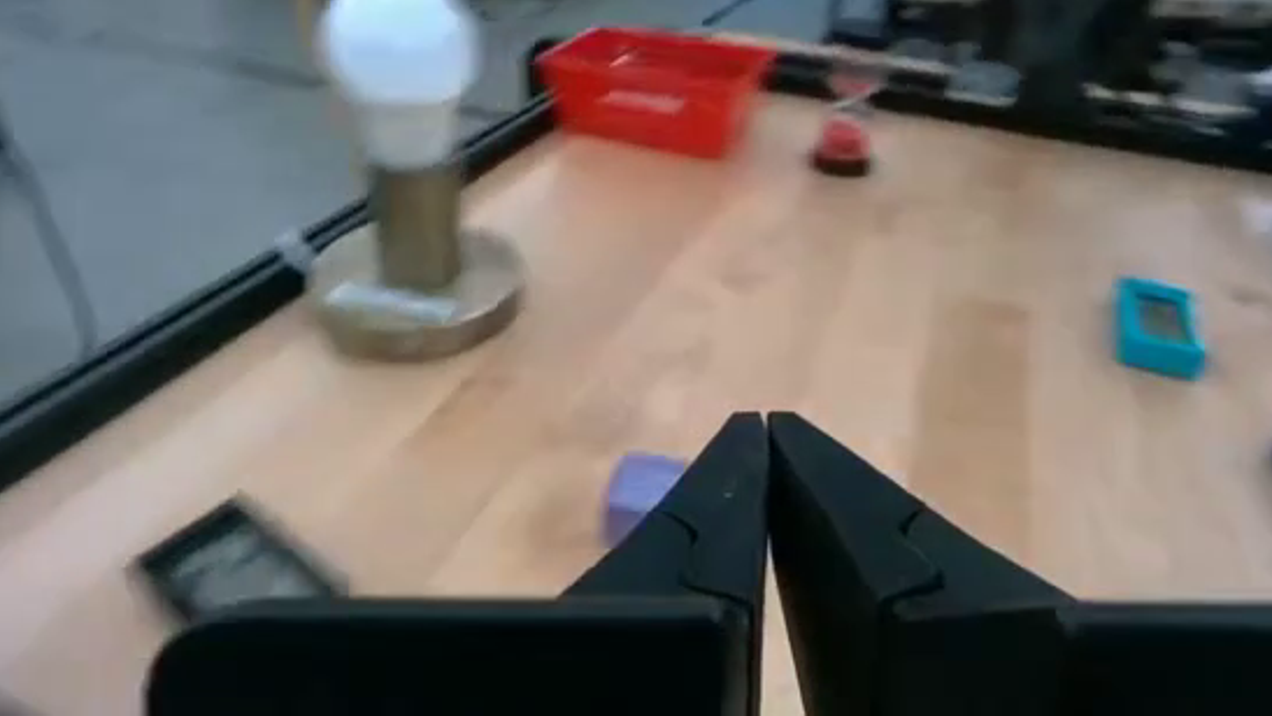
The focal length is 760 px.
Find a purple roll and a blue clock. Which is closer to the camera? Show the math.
Purple roll: at (645, 475), depth: about 25.1 cm
Blue clock: at (1161, 347), depth: about 35.6 cm
Compare the depths: 25.1 < 35.6
Answer: purple roll
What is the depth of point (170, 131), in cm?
258.7
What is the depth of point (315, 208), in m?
2.17
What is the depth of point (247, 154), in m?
2.46
